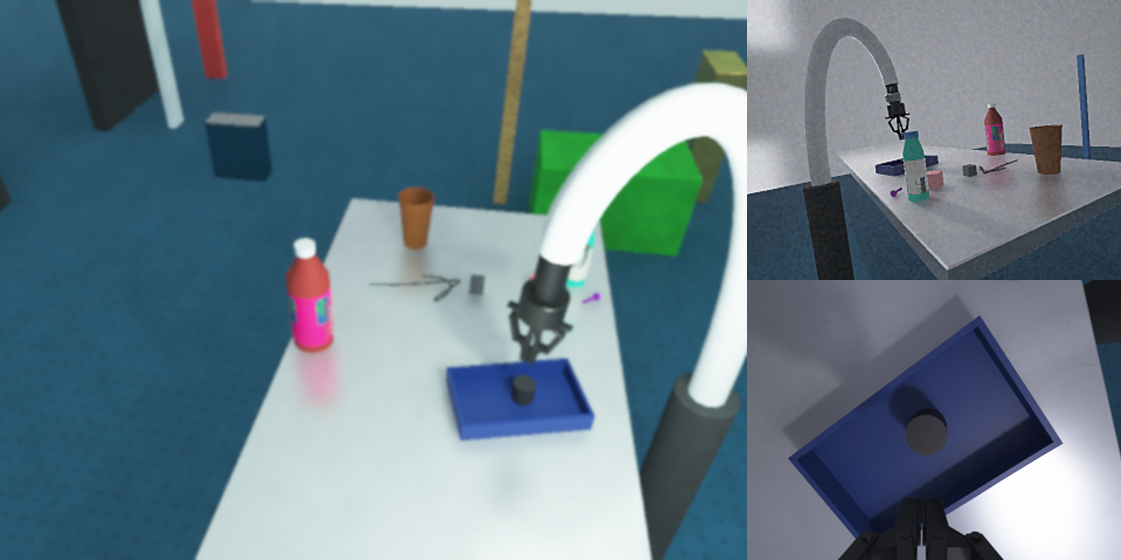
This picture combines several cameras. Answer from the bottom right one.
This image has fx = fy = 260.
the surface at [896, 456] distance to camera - 0.24 m
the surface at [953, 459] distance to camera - 0.24 m
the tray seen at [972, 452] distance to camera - 0.24 m
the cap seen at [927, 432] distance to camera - 0.20 m
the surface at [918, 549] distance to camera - 0.26 m
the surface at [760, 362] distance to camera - 0.23 m
